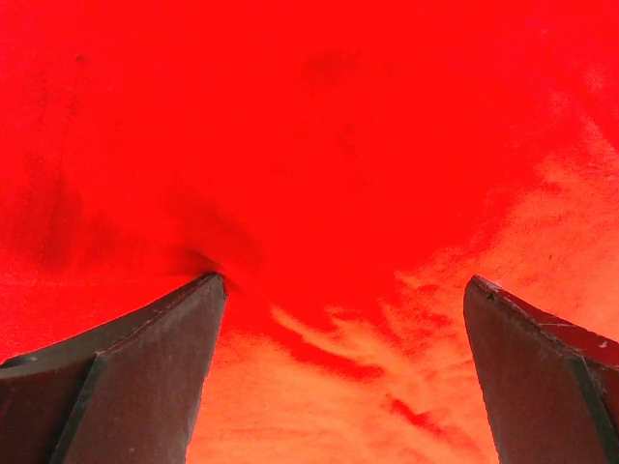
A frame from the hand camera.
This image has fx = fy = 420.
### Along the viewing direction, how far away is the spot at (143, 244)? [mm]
About 143 mm

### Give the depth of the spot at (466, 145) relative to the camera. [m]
About 0.143 m

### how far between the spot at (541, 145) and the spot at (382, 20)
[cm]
About 7.5 cm

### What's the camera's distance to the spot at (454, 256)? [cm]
About 16.3 cm

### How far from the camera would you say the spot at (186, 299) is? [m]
About 0.122 m

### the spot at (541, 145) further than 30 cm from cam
Nope

